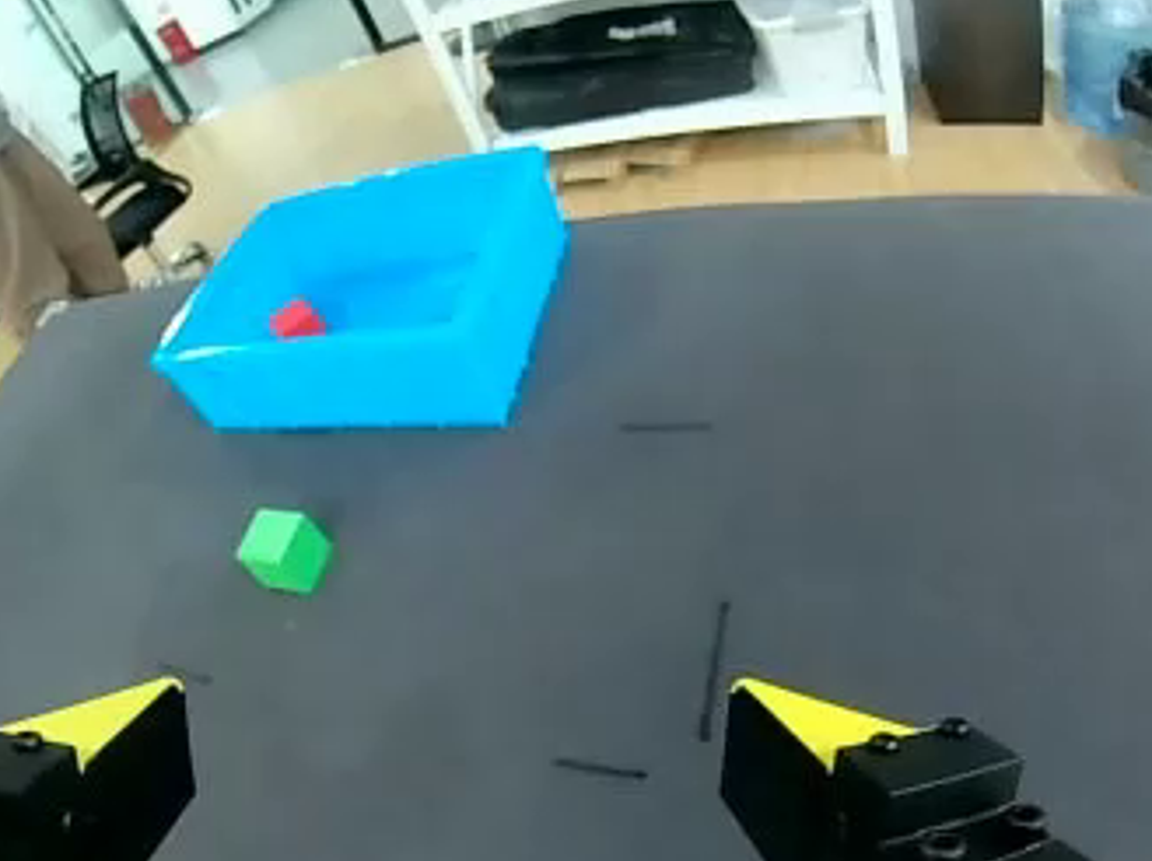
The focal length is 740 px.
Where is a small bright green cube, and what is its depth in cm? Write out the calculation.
Location: (285, 547)
Endpoints: (245, 530), (326, 570)
Apparent size = √((326 − 245)² + (570 − 530)²) = 90 px
Real size ≈ 4.6 cm
Distance from the camera = focal length × real size / apparent size = 740 × 4.6 / 90 = 37.8 cm
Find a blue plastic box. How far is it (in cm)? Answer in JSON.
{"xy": [351, 379], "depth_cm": 38.7}
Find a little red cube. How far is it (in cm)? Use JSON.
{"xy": [302, 316], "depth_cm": 46.7}
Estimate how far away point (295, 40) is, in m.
3.49
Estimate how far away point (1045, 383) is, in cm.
27.1
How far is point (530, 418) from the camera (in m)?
0.38
